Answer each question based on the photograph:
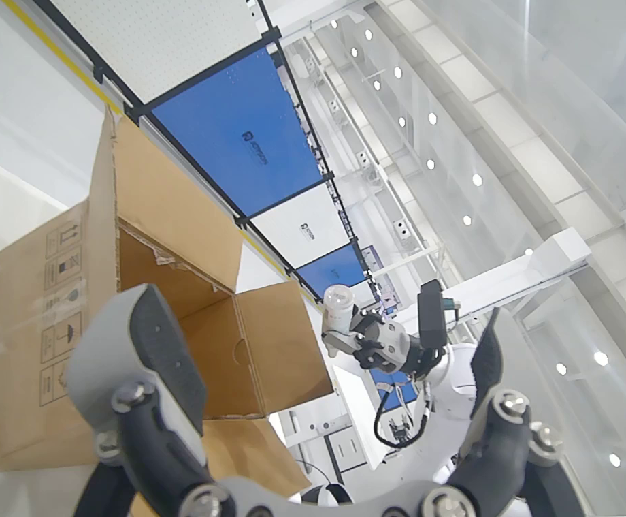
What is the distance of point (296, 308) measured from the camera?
58.5cm

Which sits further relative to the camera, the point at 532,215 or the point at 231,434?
the point at 532,215

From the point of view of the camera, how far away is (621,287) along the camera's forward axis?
4.30 m

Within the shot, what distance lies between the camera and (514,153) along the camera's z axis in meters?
5.27

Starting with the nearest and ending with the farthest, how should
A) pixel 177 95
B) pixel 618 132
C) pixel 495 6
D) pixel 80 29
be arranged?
1. pixel 80 29
2. pixel 177 95
3. pixel 618 132
4. pixel 495 6

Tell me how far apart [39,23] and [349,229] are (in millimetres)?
3277

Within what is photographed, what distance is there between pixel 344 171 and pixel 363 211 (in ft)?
2.95

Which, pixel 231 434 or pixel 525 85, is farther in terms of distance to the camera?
pixel 525 85

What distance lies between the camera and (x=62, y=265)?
1.064 feet

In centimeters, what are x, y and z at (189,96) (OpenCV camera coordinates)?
(-87.6, -114.6, 243.1)

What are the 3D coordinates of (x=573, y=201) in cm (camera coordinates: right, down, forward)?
(403.1, -89.5, 485.2)

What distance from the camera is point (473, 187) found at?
20.749 ft

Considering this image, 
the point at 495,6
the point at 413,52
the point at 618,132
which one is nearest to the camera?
the point at 618,132

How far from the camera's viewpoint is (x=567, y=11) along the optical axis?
4150mm

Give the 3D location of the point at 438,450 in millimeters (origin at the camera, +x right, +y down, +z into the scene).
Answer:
(201, 307, 479)

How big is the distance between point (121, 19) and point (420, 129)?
636.8cm

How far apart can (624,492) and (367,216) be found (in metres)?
6.78

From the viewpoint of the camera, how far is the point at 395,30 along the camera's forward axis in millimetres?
6757

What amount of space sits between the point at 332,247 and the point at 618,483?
20.789 feet

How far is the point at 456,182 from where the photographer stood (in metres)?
6.78

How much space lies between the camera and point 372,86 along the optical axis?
25.577 feet

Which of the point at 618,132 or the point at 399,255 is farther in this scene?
the point at 399,255

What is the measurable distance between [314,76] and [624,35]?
17.626ft
